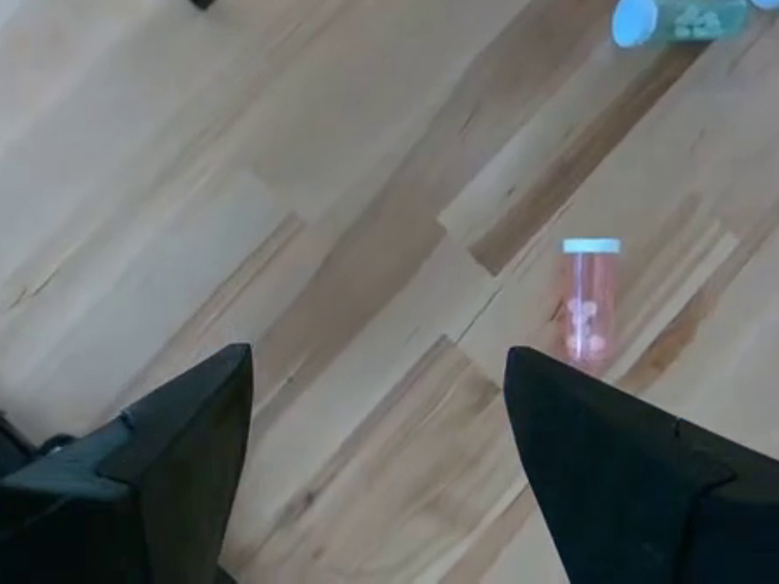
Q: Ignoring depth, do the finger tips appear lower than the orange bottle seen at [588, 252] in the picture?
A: yes
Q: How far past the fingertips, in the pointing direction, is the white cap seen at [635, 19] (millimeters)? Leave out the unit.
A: 218
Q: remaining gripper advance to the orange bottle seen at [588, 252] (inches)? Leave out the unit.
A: 7.0
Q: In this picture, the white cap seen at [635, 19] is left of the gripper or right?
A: right
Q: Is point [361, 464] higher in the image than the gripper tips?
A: no
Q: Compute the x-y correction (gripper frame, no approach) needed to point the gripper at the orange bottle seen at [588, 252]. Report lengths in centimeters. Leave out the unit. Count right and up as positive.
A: (11.6, -3.1)
